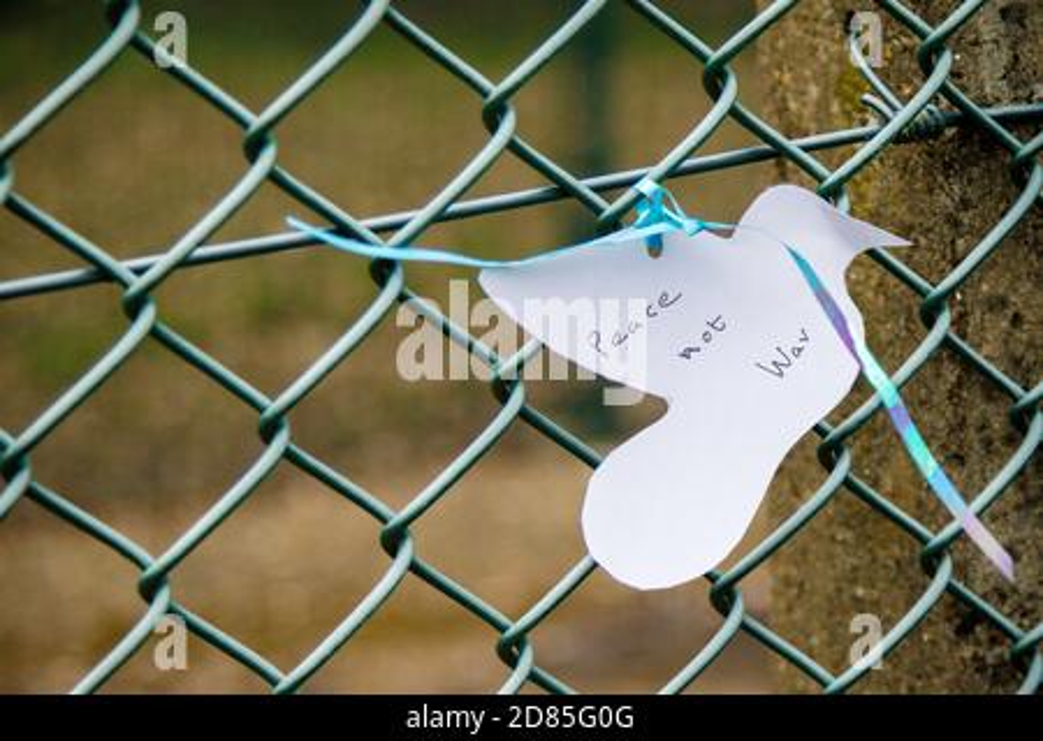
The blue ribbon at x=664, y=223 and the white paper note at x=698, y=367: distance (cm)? 4.4
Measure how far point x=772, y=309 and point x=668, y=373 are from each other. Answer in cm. 3.5
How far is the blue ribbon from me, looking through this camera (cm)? 59.8
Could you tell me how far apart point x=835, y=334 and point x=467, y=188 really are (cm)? 11.7
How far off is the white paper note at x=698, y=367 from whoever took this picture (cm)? 61.6
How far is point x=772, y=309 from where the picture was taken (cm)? 62.0
